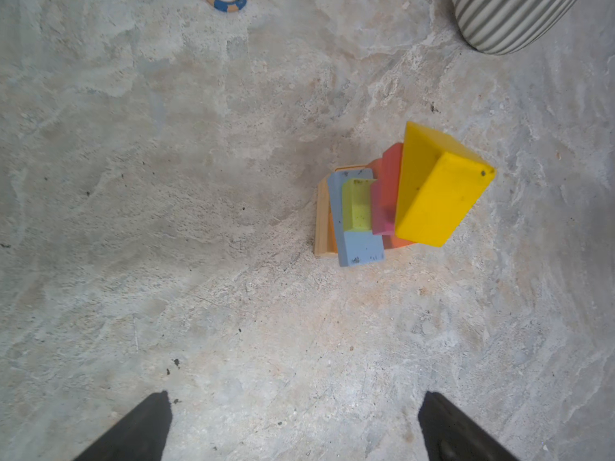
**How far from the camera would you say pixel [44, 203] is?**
roughly 18.1 cm

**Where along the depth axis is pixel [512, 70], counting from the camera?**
roughly 33.5 cm

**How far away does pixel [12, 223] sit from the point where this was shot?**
roughly 17.5 cm

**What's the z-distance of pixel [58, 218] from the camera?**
roughly 18.3 cm

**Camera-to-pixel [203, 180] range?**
roughly 21.6 cm

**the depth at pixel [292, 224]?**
roughly 23.3 cm

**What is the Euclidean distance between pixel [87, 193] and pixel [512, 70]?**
roughly 44.0 cm

